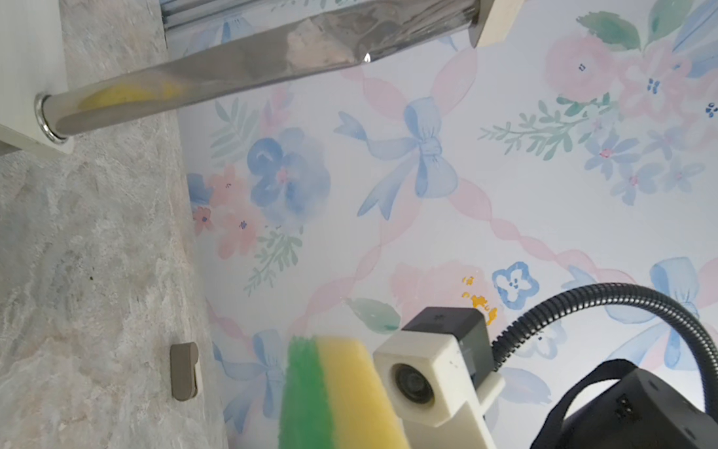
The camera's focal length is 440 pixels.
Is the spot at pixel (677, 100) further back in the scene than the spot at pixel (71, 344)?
yes
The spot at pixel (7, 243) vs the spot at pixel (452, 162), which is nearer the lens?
the spot at pixel (7, 243)
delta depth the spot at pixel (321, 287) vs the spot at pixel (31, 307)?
414mm
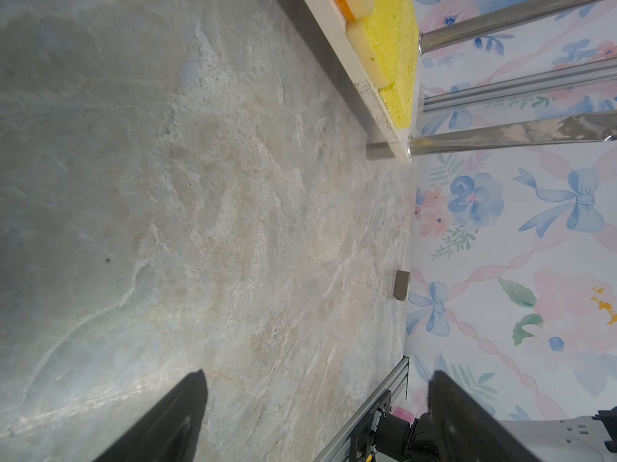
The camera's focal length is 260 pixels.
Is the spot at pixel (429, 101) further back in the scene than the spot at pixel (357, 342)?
yes
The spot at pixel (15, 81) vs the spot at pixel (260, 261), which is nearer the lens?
the spot at pixel (15, 81)
